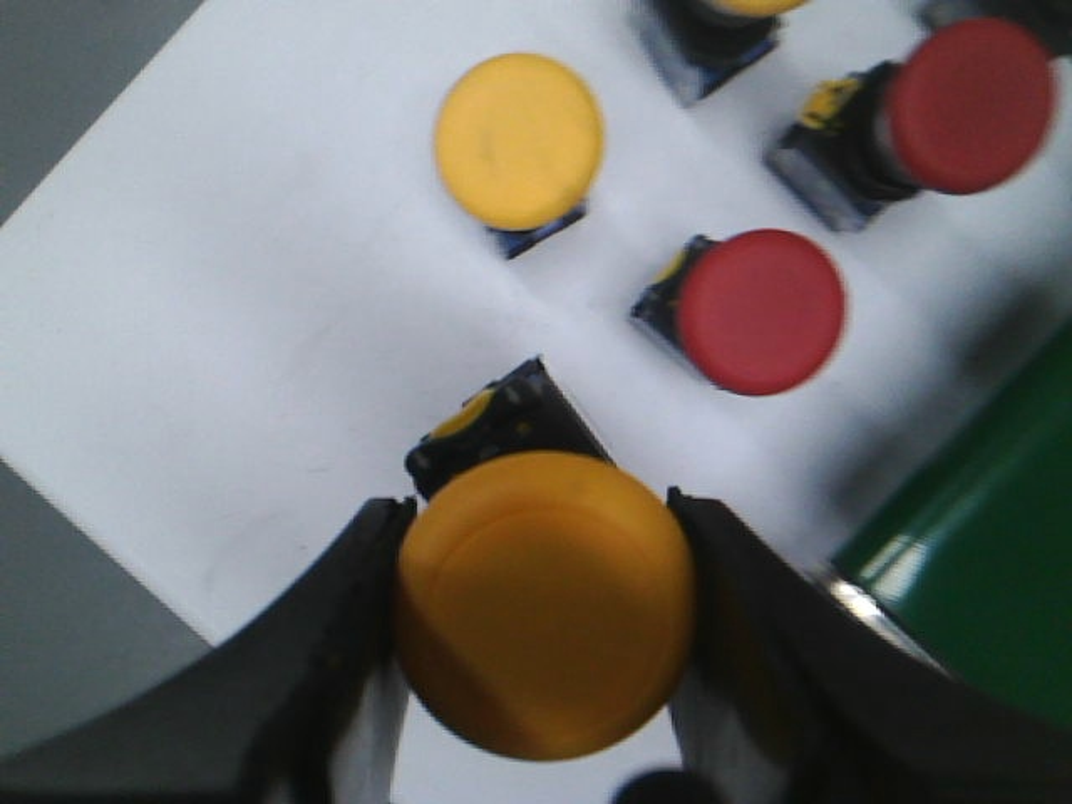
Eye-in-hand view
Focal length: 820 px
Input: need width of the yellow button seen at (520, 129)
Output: about 37 mm
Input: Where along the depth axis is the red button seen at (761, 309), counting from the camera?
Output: about 188 mm
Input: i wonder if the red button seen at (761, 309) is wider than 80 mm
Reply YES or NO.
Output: NO
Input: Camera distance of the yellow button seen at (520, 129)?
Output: about 185 mm
